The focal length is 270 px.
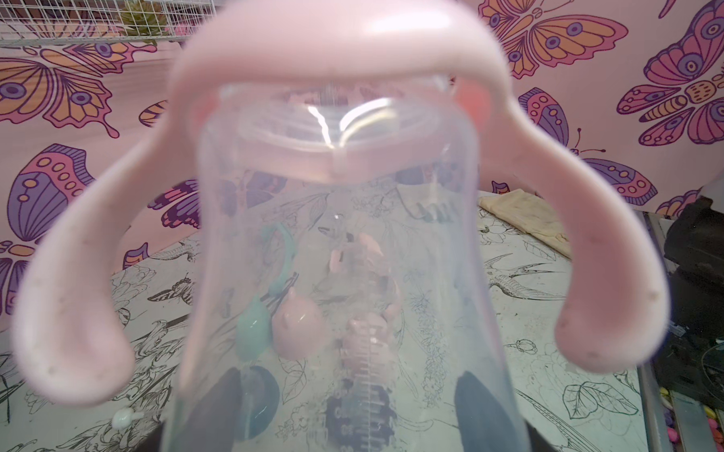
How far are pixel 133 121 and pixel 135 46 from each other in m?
0.117

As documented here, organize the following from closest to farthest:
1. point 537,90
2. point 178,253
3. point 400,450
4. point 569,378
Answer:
point 400,450 < point 569,378 < point 178,253 < point 537,90

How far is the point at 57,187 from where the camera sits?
399 mm

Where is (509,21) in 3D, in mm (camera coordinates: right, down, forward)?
(284, -370, 541)

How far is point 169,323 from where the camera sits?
0.369m

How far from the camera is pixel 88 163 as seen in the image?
424 mm

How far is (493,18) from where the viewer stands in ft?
1.810

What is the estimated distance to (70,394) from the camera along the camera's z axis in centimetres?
5.4

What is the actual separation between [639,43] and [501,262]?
1.321 feet

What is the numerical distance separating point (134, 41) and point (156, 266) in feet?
1.204

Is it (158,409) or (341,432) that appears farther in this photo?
(158,409)

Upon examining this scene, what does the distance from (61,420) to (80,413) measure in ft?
0.058

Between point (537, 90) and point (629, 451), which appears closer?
point (629, 451)

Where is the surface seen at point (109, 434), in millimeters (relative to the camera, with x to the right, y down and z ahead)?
(-252, 196, 256)

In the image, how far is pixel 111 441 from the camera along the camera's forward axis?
0.252m

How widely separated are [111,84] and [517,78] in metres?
0.750

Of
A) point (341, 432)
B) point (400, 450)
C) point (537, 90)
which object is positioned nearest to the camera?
point (400, 450)

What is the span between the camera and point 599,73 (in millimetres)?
506

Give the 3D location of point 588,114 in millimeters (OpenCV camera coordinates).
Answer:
(426, -198, 538)

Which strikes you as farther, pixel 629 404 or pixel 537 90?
pixel 537 90

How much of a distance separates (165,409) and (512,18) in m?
0.787

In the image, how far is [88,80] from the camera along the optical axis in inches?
15.99

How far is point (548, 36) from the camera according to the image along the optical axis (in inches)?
20.49
